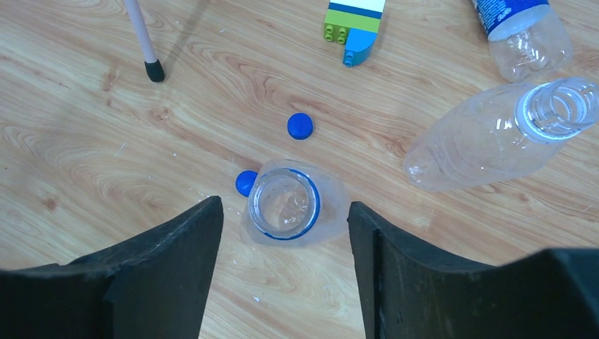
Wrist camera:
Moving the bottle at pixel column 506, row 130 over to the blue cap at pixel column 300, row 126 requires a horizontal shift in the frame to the left.
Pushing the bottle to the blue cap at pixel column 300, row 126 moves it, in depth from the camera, farther
